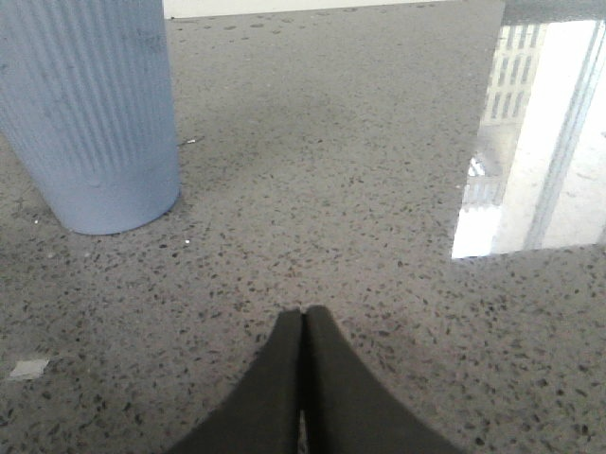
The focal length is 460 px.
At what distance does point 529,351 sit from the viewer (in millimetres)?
150

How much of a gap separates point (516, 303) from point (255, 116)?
7.56 inches

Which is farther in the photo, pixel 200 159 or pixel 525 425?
pixel 200 159

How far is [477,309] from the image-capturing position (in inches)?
6.48

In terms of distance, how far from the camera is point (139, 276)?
18.1 cm

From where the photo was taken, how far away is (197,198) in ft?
0.733

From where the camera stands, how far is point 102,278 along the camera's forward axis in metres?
0.180

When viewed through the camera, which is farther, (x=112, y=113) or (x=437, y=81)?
(x=437, y=81)

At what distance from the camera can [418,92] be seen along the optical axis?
0.320 metres

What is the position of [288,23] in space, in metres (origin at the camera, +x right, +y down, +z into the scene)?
(-0.018, -0.192, 0.461)

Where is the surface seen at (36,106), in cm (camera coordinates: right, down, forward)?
(-9.1, -3.7, 15.7)

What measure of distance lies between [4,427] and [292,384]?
0.343 feet

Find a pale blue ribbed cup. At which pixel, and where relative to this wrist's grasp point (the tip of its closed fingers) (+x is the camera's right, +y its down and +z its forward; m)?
[90,113], offset (-0.077, -0.068, 0.047)

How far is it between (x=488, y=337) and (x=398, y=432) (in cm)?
10.2

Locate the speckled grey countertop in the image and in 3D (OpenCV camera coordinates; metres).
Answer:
(360, 189), at (0.026, -0.013, 0.226)

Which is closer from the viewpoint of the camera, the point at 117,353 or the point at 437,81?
the point at 117,353

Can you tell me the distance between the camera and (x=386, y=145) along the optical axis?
26.1 centimetres

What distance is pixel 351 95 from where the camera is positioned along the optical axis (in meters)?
0.319

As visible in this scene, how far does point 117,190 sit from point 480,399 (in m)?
0.152
